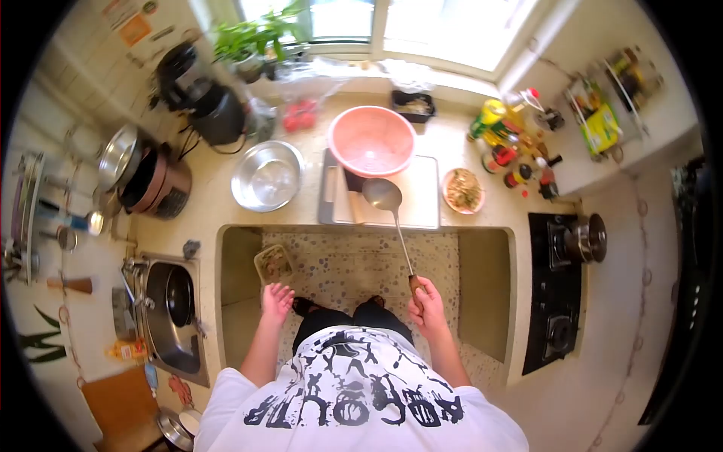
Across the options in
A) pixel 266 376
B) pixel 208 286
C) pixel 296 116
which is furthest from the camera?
pixel 296 116

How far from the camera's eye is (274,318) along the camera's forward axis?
1.842 ft

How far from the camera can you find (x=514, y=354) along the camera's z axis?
0.706 m

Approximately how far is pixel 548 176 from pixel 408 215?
736 mm

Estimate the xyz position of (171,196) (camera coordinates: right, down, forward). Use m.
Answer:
(-0.702, -0.094, 0.678)

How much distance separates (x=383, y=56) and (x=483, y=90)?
0.459 metres

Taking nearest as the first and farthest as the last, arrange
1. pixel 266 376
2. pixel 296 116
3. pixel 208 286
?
pixel 266 376, pixel 208 286, pixel 296 116

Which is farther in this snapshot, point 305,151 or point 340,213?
point 305,151

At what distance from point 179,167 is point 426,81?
3.614 ft

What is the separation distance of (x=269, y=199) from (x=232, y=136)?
1.209 ft

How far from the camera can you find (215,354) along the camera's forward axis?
2.157 ft

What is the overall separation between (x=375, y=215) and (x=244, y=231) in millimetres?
924

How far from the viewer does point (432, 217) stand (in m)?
0.799

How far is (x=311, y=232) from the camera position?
1.597 meters

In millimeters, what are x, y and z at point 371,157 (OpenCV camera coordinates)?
(60, -237, 852)

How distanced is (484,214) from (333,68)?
0.830 m

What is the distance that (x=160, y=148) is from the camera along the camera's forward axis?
0.584m

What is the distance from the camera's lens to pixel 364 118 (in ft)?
2.679

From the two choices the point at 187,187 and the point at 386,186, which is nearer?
the point at 386,186

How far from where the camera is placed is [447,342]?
0.433 metres

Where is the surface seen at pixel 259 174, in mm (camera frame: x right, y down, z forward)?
(-362, -175, 816)

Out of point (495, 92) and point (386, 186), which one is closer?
point (386, 186)

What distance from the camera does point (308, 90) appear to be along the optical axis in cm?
77.3
